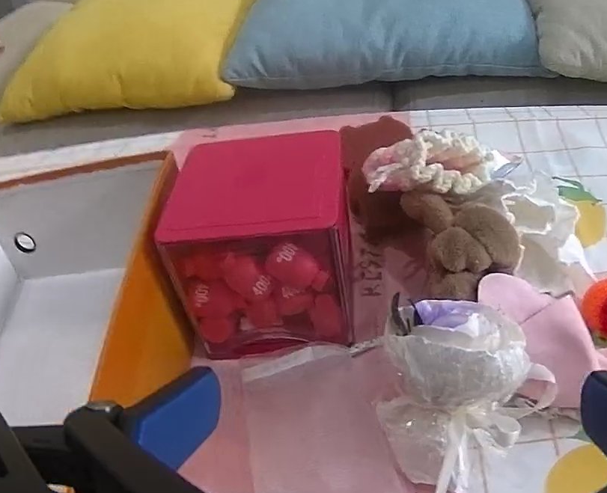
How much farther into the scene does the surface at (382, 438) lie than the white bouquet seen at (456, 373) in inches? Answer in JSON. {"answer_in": 2.8}
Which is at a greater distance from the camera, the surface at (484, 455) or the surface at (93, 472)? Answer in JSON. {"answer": "surface at (484, 455)"}
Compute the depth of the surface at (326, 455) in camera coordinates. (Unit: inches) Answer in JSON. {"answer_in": 13.6}
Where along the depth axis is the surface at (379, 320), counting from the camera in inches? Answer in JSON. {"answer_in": 16.6}
